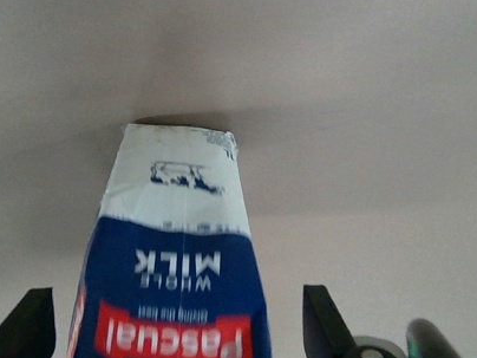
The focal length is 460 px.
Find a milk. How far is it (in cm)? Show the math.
Pixel: (176, 248)
Endpoints: (83, 267), (257, 267)
Span in pixels = 257 - 83 = 174 px
Physical span ~ 7.5 cm
Depth = focal length * physical span / span in pixels = 460 * 7.5 / 174 = 19.8 cm
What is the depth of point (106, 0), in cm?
27.0
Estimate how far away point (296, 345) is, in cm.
40.4
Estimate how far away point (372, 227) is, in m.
0.343
